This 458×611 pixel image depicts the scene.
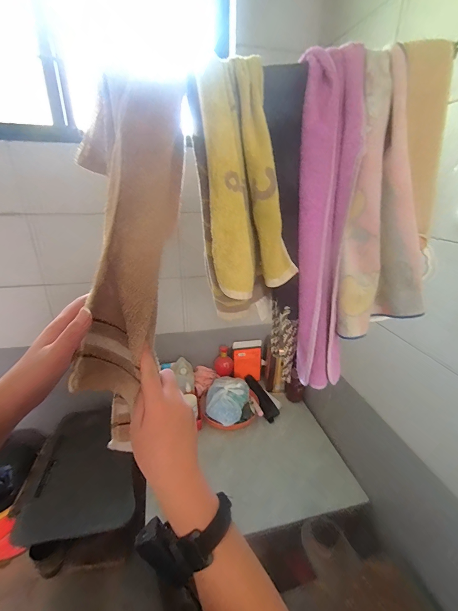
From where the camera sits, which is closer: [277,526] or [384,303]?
[384,303]

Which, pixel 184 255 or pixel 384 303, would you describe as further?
pixel 184 255

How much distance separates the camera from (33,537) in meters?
1.057

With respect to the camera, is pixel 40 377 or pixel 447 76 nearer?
pixel 40 377

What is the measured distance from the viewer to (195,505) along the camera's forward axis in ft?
1.014

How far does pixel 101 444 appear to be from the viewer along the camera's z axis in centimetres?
125.9

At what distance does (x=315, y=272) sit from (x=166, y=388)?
26.9cm

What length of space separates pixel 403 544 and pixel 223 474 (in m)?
0.620

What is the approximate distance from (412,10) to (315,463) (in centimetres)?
148.1

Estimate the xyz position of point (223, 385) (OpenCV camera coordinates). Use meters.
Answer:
(-0.027, 0.389, 1.396)

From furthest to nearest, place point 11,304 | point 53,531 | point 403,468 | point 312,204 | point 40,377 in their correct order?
point 11,304, point 53,531, point 403,468, point 312,204, point 40,377

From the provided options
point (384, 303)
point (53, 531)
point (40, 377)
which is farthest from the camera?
point (53, 531)

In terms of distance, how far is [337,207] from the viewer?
1.350 ft

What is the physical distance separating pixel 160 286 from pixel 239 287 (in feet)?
3.389

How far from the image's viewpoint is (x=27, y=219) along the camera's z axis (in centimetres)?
115.8

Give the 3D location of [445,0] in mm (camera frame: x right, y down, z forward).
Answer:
(510, -717, 672)

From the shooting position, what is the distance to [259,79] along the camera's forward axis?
1.187 ft

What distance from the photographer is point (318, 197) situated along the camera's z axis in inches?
15.71

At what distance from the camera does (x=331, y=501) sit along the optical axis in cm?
104.0

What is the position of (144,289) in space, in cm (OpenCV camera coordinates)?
(-9.8, -1.9, 32.8)

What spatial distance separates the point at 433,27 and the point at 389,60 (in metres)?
0.564

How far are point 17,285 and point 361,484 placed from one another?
5.394 feet

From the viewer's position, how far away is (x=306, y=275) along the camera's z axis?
0.439 meters
